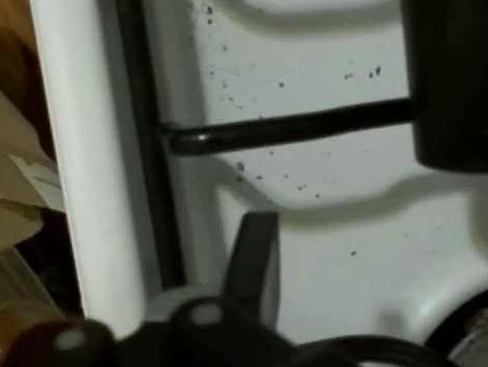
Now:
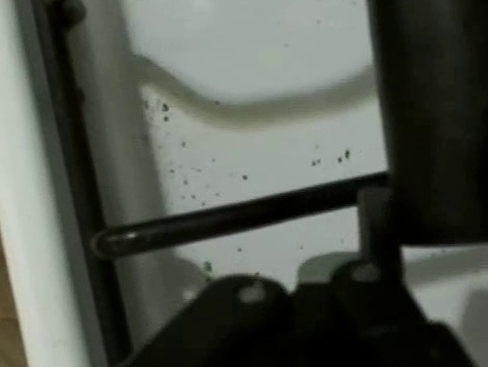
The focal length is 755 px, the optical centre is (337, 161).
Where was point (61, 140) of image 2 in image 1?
[122, 37]
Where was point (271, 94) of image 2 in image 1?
[312, 6]
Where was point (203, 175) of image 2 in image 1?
[242, 80]
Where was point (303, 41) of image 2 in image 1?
out of view
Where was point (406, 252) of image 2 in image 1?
[421, 166]
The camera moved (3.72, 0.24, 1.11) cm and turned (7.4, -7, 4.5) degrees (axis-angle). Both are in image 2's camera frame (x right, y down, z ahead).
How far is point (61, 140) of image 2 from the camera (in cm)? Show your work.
In image 1: (122, 37)
Lens distortion: small
With the camera's turn undone = (122, 37) rotated by (-7.4, 7, -4.5) degrees = (216, 151)
Parallax in x = 216 − 61 = 155 px
Pixels from centre = 216 − 337 = -121 px
Depth = (focal length × move right − pixels from centre × move ahead) / parallax = (755 × 3.72 − (-121) × 1.11) / 155 = (2808.6 − (-134.31)) / 155 = 2942.91 / 155 = 19.0 cm
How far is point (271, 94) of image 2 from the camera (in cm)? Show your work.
In image 1: (312, 6)
Lens distortion: small
With the camera's turn undone = (312, 6) rotated by (-7.4, 7, -4.5) degrees = (396, 104)
Parallax in x = 396 − 271 = 125 px
Pixels from centre = 396 − 337 = 59 px
Depth = (focal length × move right − pixels from centre × move ahead) / parallax = (755 × 3.72 − 59 × 1.11) / 125 = (2808.6 − 65.49) / 125 = 2743.11 / 125 = 21.9 cm
